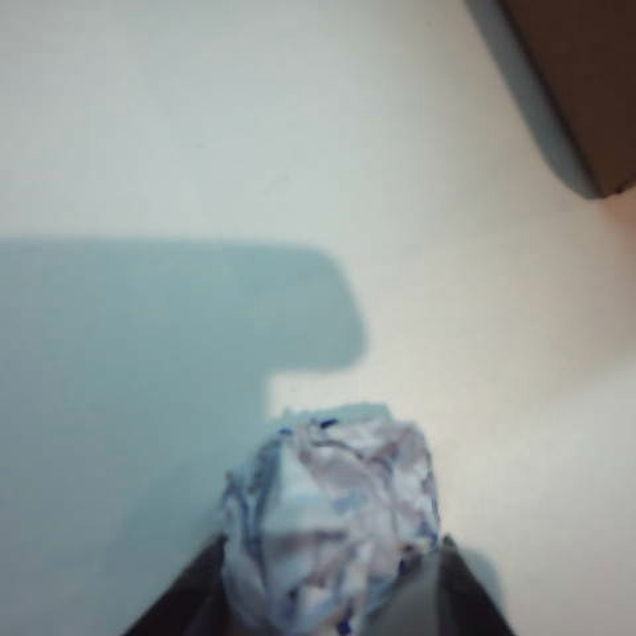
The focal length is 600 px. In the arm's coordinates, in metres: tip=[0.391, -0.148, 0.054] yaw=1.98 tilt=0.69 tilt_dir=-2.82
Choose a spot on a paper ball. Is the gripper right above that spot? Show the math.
Paper ball: pixel (331, 509)
Spot straight below the gripper: (334, 560)
Offset right in the image ≈ -0.001 m
Offset up in the image ≈ 0.008 m
Image right, in the arm's axes = (cos(yaw), sin(yaw)) = (cos(1.98), sin(1.98)) = (-0.398, 0.917)
Image up, in the arm's axes = (-sin(yaw), cos(yaw)) = (-0.917, -0.398)
Move = offset right × image right + offset up × image up = -0.001 × (-0.398, 0.917) + 0.008 × (-0.917, -0.398) = (-0.007, -0.004) m
New position = tip + move = (0.391, -0.148) + (-0.007, -0.004) = (0.384, -0.152) m
Distance to move = √((-0.007)² + (-0.004)²) = 0.008 m
Lined up (within 0.02 m)? 0.008 < 0.02, so yes
